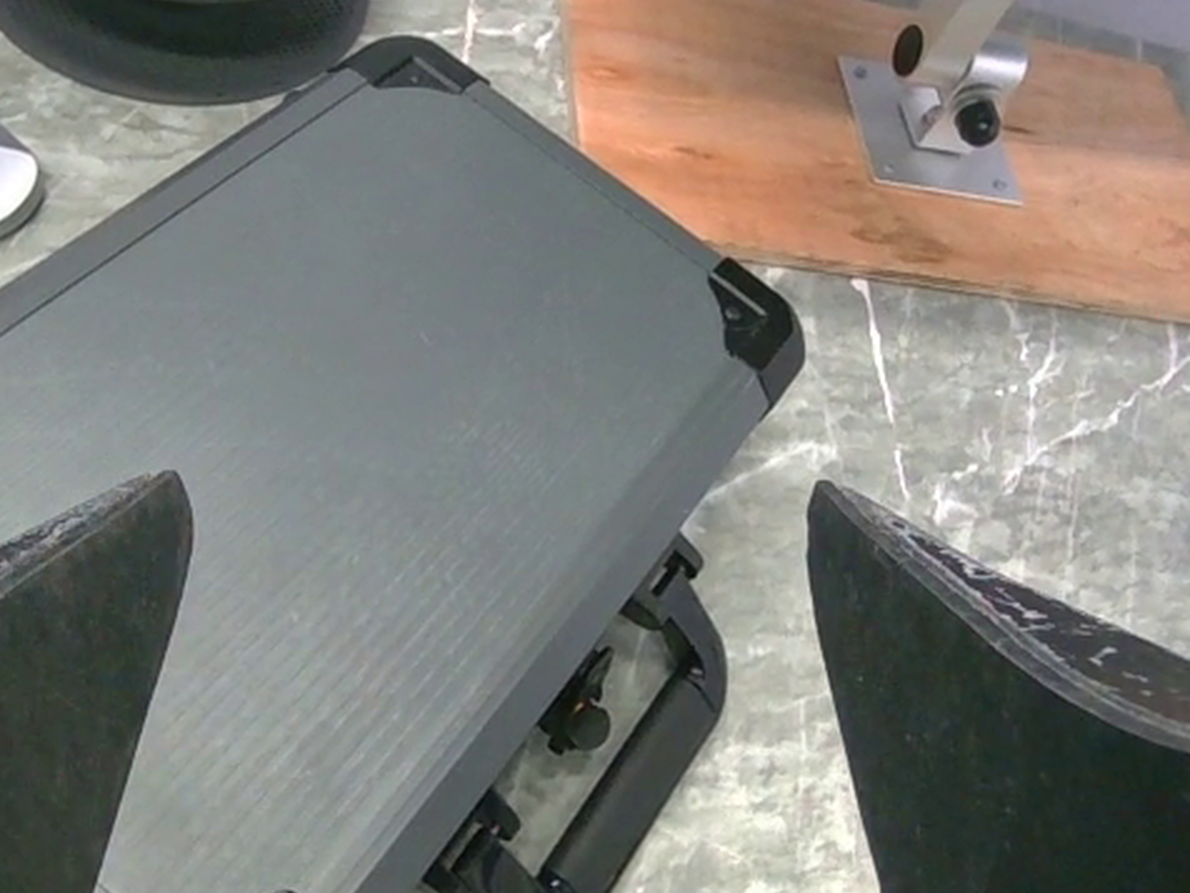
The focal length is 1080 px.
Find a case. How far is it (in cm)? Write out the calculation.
Location: (448, 371)
Edges: (14, 283), (656, 813)
Span in the image = √((656 - 14)² + (813 - 283)²) = 833 px
Real span ≈ 27.8 cm
Depth = focal length × real span / span in the image = 1080 × 27.8 / 833 = 36.0 cm
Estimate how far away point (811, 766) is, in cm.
42.7
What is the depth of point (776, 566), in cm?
47.1
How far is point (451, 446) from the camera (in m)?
0.339
